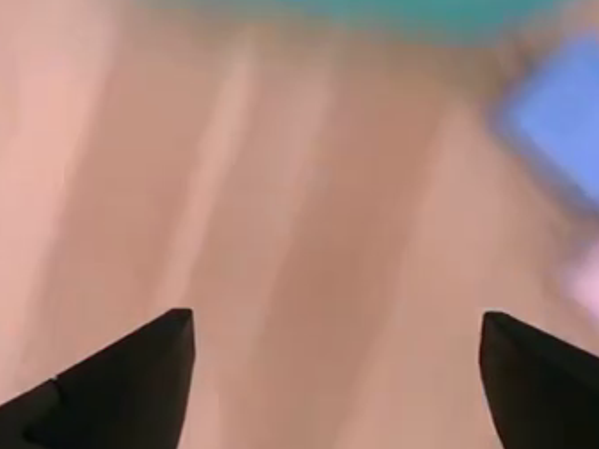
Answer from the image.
Prompt: Distance of the point at pixel (589, 119) from the lens (inches)? Leave out the unit.
Response: 8.8

Prompt: What distance separates the spot at pixel (505, 190) from the camera (inches)? Leave out the unit.
Response: 9.8

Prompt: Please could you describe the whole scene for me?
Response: A light brown surface with soft, wood-like streaks fills most of the view, and it is quite out of focus. A teal shape runs along the top, with a blue object and a pink one at the right edge. Two black gripper fingers reach in from the bottom corners.

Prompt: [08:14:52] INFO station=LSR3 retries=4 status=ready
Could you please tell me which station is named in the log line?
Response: Station LSR3.

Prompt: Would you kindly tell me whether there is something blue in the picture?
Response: Yes, there is a blue object on the right side.

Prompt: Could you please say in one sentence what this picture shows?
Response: It is a blurry close view of a light brown, streaked surface with a few colored objects at the edges and two dark gripper fingers at the bottom.

